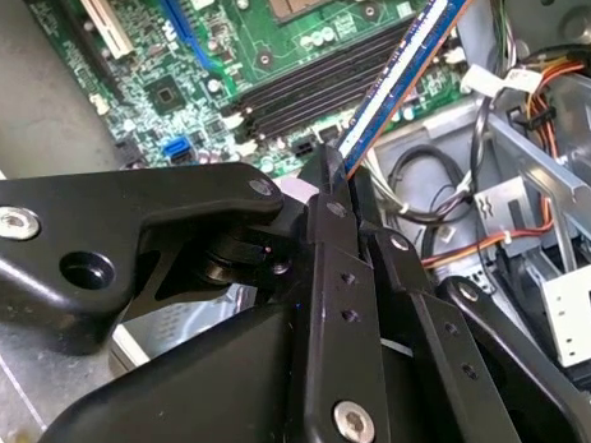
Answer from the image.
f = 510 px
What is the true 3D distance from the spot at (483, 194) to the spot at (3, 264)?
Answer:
roughly 315 mm
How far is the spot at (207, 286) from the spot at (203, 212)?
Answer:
roughly 22 mm
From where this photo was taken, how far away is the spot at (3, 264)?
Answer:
roughly 65 mm
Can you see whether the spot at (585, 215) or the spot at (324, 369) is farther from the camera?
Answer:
the spot at (585, 215)
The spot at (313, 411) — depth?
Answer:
roughly 66 mm
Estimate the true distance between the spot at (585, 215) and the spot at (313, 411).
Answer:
roughly 232 mm
